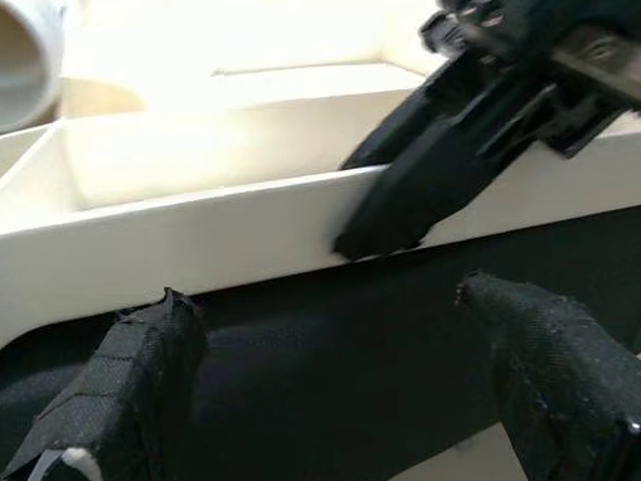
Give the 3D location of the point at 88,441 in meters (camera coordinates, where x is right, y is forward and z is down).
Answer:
(-0.028, 0.060, 0.024)

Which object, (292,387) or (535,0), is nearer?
(535,0)

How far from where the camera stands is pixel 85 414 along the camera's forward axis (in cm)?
6.4

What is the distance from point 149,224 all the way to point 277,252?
0.040 meters

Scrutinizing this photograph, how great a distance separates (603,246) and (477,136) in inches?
5.21

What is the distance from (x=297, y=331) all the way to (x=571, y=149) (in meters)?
0.108

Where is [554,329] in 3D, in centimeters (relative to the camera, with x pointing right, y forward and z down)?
(3.5, 7.6, 1.3)

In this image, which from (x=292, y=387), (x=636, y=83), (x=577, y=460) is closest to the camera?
(x=577, y=460)

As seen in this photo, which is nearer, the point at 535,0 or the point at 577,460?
the point at 577,460

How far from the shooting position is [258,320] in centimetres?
17.4

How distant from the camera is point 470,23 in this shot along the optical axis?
144 mm

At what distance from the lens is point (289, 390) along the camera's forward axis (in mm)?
181

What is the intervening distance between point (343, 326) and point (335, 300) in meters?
0.012

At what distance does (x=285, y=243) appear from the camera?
0.156 meters

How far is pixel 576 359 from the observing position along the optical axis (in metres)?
0.071

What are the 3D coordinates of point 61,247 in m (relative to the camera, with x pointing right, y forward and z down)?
(-0.065, 0.127, 0.002)

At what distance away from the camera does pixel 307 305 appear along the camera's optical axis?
0.178m

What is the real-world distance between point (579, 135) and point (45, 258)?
15.5 cm

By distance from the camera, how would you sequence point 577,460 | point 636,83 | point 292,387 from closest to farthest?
point 577,460
point 636,83
point 292,387

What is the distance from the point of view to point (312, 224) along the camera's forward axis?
0.154 meters

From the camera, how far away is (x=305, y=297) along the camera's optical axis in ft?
0.577

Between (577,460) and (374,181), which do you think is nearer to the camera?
(577,460)
